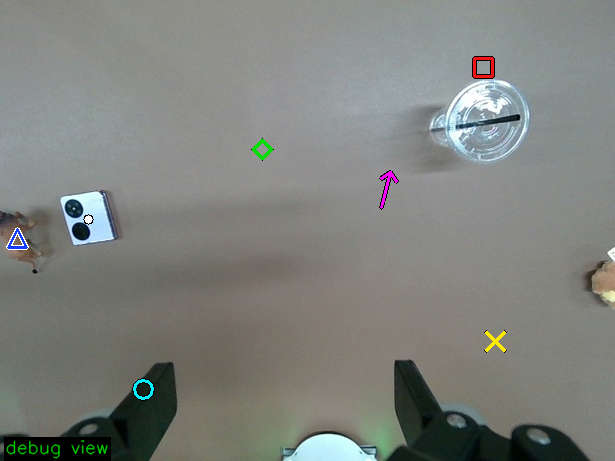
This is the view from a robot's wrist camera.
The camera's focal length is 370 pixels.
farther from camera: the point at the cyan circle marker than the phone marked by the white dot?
No.
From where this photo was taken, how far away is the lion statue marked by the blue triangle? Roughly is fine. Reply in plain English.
The camera is 61 centimeters from the lion statue marked by the blue triangle.
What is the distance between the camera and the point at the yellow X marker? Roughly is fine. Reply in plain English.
The depth is 66 centimeters.
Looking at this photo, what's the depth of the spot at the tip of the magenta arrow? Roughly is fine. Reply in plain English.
Somewhere near 60 centimeters.
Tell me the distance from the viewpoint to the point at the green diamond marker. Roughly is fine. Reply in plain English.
It's roughly 60 centimeters from the lens.
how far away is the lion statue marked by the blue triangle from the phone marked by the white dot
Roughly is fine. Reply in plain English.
About 12 centimeters, straight-line.
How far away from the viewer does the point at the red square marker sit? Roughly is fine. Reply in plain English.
55 centimeters from the camera.
